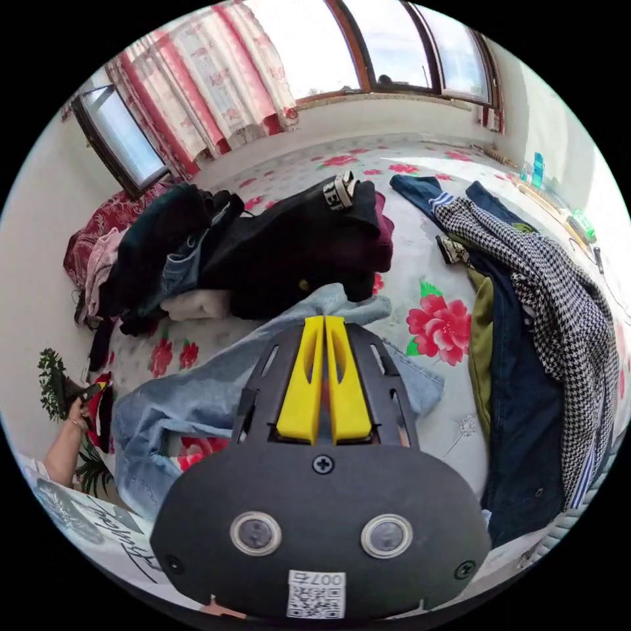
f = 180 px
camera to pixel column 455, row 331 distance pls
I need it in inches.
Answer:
10.0 inches
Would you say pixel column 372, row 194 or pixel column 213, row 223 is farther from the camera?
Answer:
pixel column 213, row 223
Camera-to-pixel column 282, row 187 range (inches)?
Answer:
27.4 inches
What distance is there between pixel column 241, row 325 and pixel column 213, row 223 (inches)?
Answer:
8.9 inches
